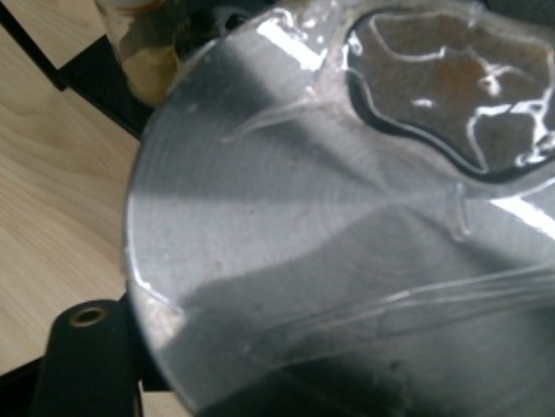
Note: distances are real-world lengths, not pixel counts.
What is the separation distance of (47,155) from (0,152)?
1.60 inches

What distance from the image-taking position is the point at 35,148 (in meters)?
0.340

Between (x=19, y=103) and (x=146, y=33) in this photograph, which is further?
(x=19, y=103)

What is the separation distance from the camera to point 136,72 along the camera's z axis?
12.06 inches

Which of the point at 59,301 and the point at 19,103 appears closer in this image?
the point at 59,301

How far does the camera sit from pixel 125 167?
33.2cm

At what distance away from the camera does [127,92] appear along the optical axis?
35.5 cm

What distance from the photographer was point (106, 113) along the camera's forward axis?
351 millimetres

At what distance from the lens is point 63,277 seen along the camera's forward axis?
297 mm

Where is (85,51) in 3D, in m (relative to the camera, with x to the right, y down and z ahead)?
(-0.185, -0.152, 0.373)

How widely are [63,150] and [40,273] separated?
10.9cm

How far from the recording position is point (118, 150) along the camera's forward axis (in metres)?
0.339

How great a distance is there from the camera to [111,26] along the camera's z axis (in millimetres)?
274

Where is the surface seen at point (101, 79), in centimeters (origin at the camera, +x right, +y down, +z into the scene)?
(-16.5, -12.1, 36.1)

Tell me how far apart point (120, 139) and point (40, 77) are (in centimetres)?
11.1

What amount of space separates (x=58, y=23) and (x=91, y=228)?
236 mm
